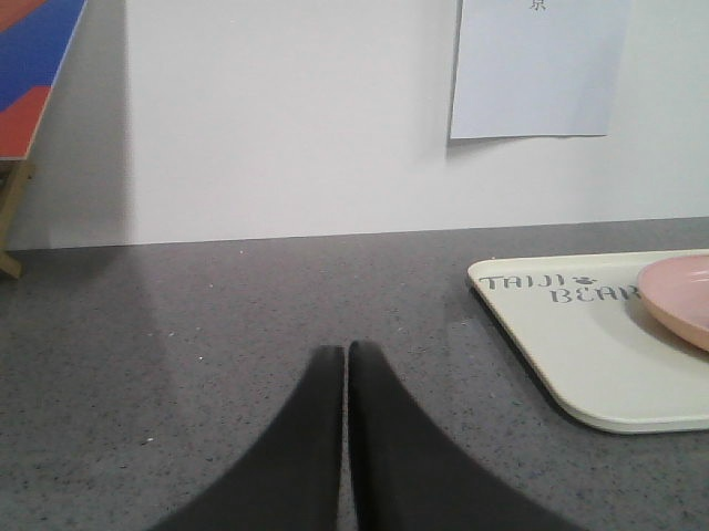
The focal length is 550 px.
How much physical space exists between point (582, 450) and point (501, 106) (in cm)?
45.8

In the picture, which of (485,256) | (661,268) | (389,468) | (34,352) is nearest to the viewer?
(389,468)

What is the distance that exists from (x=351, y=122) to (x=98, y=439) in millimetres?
458

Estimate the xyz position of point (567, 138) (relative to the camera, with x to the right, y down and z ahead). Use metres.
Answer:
(0.279, -0.125, 0.688)

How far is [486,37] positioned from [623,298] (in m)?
0.331

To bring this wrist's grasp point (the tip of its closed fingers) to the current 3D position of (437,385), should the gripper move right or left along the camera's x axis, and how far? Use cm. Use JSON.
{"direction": "right", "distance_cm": 6.2}

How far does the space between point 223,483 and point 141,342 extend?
39.3 centimetres

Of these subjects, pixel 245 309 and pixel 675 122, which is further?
pixel 675 122

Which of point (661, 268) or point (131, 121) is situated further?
point (131, 121)

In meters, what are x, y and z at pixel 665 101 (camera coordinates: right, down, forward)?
(0.396, -0.170, 0.683)

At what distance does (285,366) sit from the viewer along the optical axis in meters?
0.388

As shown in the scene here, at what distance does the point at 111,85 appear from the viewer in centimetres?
63.3

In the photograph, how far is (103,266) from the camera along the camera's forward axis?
59.9 centimetres

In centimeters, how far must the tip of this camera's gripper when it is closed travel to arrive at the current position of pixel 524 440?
22.8

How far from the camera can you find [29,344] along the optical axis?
43.1 centimetres

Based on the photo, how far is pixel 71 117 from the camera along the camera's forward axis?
639 mm

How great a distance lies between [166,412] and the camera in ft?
1.123

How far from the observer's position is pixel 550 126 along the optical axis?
0.678 meters

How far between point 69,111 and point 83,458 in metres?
0.460

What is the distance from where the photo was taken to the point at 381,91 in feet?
2.157

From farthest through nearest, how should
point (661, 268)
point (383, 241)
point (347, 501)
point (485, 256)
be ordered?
1. point (383, 241)
2. point (485, 256)
3. point (661, 268)
4. point (347, 501)

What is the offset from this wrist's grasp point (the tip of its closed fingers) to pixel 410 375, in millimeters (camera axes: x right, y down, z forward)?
(46, 63, 254)

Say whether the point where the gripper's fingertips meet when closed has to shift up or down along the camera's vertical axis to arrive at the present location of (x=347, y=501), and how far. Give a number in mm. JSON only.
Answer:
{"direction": "down", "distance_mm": 97}

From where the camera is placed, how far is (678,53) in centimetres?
66.6

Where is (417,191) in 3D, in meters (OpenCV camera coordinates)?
(0.094, -0.061, 0.697)

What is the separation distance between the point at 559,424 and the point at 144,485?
0.760 feet

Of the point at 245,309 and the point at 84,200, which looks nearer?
the point at 245,309
